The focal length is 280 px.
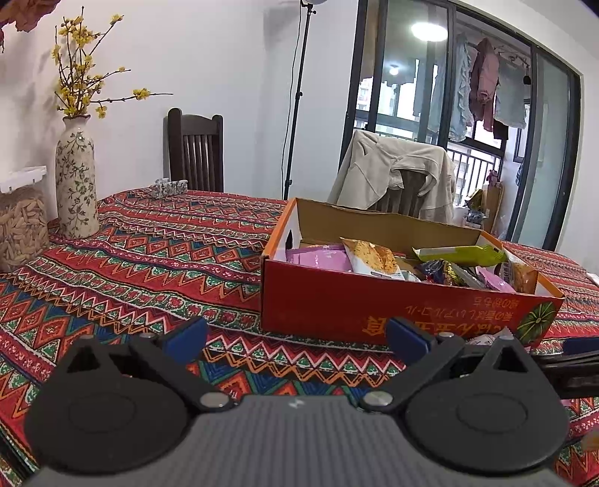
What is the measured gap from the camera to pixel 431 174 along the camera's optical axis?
1072mm

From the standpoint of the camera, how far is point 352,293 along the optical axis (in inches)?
8.20

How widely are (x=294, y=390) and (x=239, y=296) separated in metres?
0.127

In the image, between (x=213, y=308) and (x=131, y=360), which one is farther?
(x=213, y=308)

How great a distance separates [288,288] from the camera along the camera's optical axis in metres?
0.213

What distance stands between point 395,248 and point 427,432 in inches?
15.92

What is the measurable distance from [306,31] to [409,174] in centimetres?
113.1

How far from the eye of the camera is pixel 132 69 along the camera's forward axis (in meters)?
0.497

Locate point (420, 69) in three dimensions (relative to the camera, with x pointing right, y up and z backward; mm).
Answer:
(940, 1372, -1656)

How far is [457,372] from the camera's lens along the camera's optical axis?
7.9 cm

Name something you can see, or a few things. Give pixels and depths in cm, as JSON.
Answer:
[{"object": "lamp stand", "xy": [298, 96], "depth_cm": 151.7}, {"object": "flowered vase", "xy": [75, 180], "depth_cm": 31.1}, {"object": "beige jacket", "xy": [397, 173], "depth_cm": 112.7}, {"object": "red cardboard box", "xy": [336, 303], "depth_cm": 21.4}]

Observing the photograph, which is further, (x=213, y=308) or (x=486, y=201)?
(x=486, y=201)

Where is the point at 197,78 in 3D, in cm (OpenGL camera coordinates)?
(-36.0, 62.1, -83.3)

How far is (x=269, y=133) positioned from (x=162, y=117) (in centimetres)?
120.2

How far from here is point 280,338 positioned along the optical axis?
230 mm

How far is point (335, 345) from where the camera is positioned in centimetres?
22.7

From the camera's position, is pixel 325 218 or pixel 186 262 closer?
pixel 186 262

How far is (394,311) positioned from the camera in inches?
8.37
